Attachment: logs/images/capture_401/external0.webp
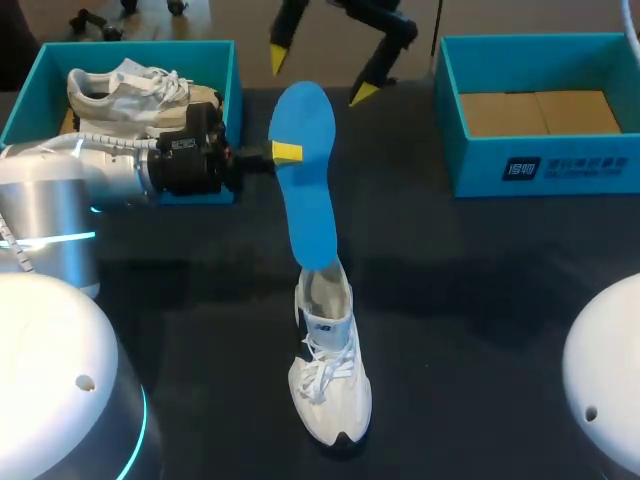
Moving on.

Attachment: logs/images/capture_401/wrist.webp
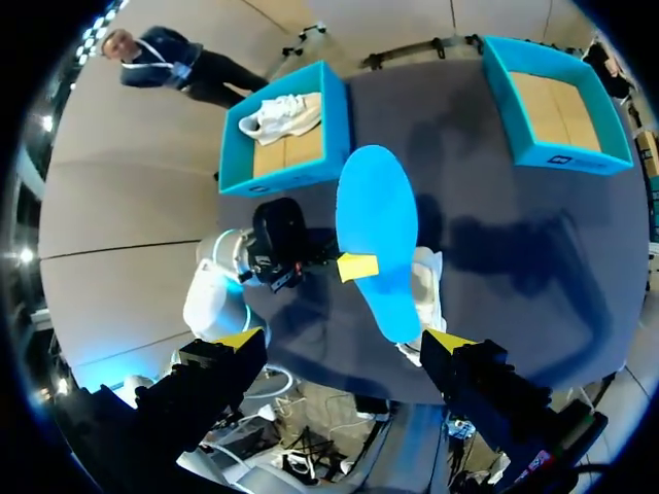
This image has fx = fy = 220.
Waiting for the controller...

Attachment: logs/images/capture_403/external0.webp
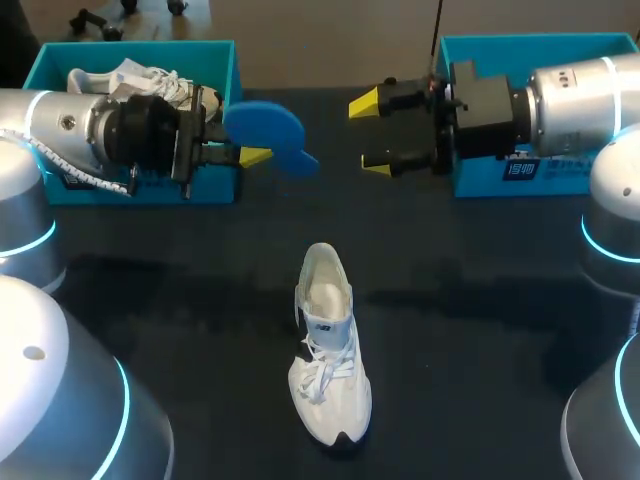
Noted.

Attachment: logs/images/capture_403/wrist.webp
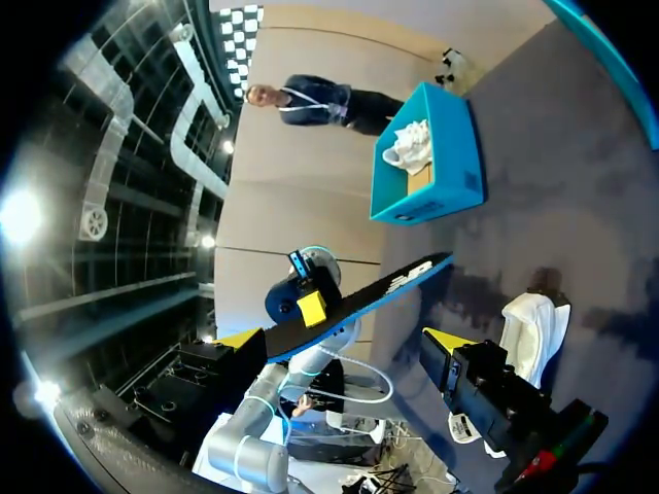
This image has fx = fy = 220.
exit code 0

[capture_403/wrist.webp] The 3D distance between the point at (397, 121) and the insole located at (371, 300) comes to 58.3 centimeters.
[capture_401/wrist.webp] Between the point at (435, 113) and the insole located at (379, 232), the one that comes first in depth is the insole located at (379, 232).
